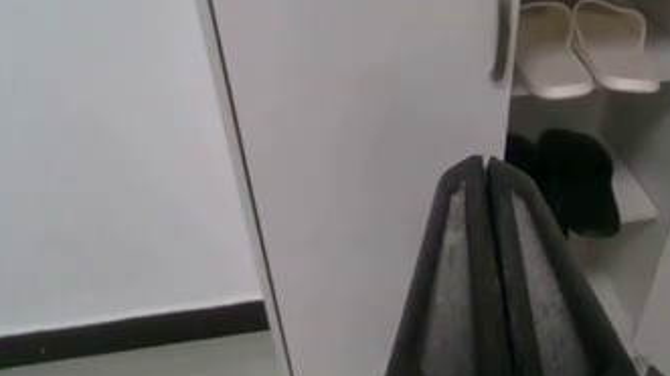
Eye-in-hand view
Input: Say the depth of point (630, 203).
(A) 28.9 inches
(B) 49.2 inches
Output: A
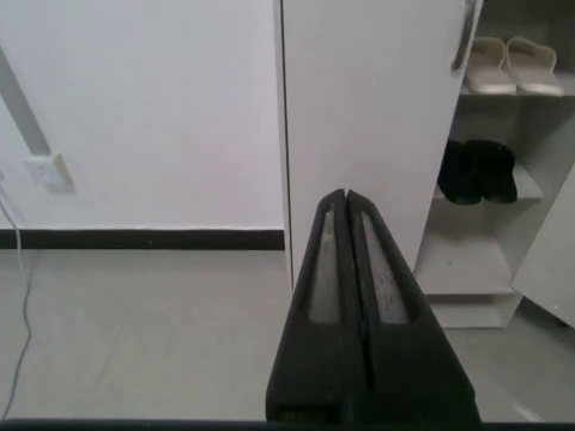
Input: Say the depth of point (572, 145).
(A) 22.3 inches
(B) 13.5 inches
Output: A
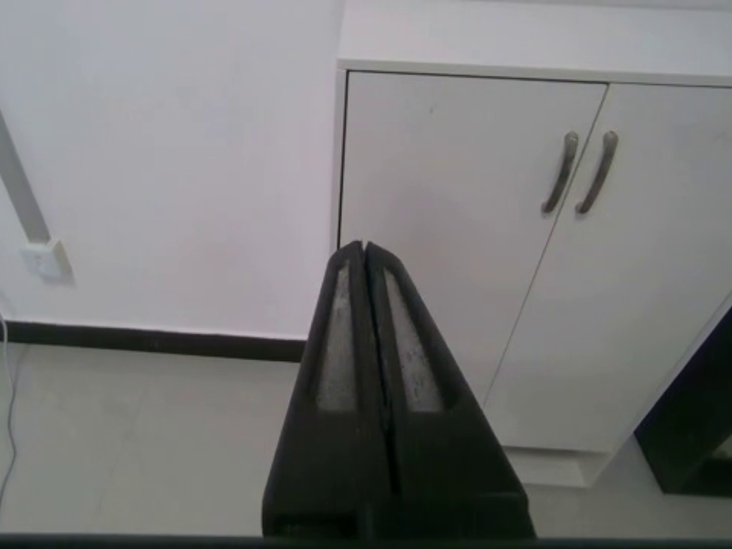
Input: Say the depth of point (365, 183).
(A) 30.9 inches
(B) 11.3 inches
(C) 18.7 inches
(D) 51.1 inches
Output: C
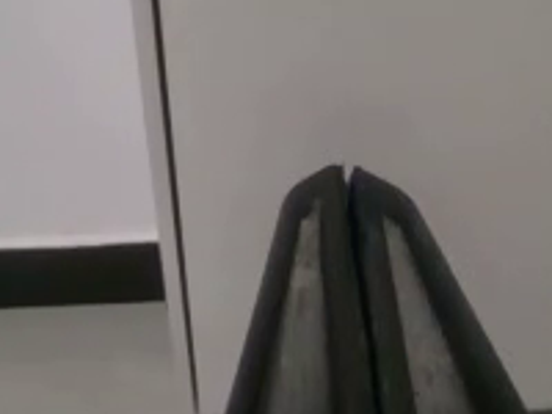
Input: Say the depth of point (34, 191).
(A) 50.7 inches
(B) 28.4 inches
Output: B
